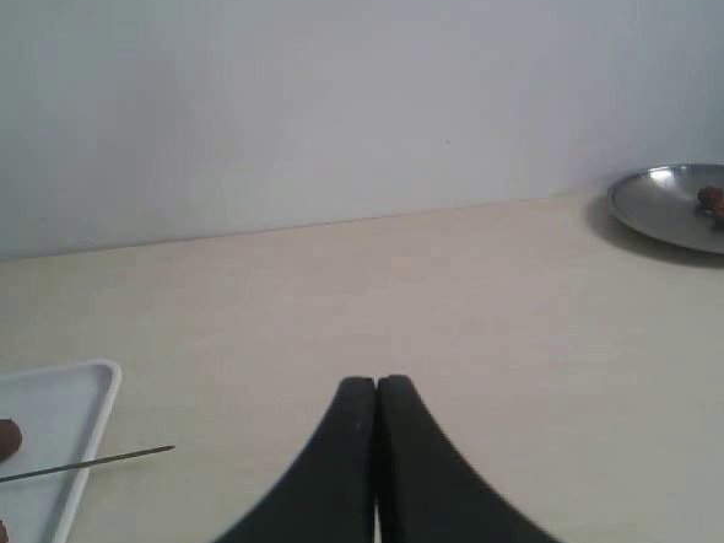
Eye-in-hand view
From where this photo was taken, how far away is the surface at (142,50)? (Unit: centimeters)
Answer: 60.5
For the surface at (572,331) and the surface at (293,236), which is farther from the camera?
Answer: surface at (293,236)
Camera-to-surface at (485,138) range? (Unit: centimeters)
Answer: 66.1
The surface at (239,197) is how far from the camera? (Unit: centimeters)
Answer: 68.4
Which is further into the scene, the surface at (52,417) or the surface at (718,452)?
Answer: surface at (52,417)
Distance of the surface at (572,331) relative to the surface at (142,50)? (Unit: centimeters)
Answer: 48.5
